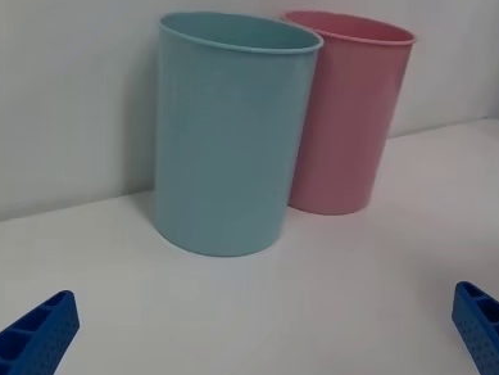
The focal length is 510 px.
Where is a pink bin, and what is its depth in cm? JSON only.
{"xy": [346, 113], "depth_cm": 56.4}
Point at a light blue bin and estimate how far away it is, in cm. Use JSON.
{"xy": [231, 132], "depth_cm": 45.6}
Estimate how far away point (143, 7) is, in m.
0.53
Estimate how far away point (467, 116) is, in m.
1.01
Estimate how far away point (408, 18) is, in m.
0.79
